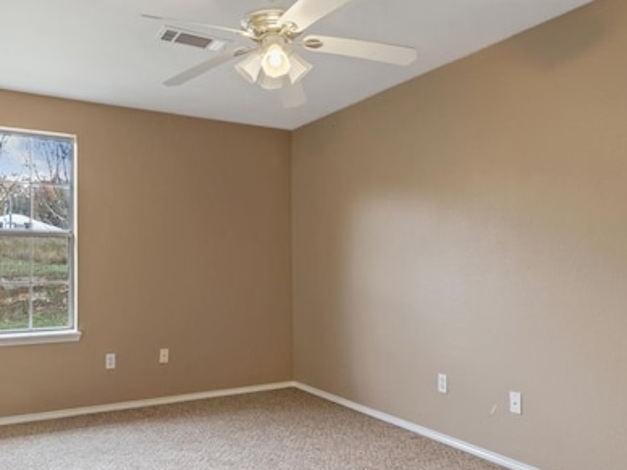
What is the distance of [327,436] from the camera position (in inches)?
144

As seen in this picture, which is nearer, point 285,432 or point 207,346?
point 285,432

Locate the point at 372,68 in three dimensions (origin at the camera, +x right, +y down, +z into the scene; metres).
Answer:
(0.37, -1.08, 3.72)

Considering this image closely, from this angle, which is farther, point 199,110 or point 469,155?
point 199,110

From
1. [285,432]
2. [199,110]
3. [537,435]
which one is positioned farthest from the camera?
[199,110]

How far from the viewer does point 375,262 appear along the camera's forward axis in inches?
168

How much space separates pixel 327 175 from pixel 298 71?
2254mm

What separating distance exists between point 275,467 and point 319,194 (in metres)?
2.48

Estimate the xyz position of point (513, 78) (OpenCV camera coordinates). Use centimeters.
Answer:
(112, -88, 330)

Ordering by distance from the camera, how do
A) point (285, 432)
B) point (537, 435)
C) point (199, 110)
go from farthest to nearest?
point (199, 110), point (285, 432), point (537, 435)

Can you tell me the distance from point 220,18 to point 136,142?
1.84m

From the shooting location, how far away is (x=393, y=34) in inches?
127

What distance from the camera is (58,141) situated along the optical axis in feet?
13.8

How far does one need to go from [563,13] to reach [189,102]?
261 cm

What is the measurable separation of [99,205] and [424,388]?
2.79 metres

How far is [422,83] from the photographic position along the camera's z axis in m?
3.88

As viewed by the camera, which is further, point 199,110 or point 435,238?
point 199,110

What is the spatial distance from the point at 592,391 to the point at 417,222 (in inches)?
60.5

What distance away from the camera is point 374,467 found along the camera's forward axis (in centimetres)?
313

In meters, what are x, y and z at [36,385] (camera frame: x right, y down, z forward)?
(-2.07, 1.12, 3.93)

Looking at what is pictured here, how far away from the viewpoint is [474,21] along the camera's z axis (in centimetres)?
310

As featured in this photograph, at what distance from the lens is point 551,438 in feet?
9.85

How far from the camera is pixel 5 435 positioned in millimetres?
3536
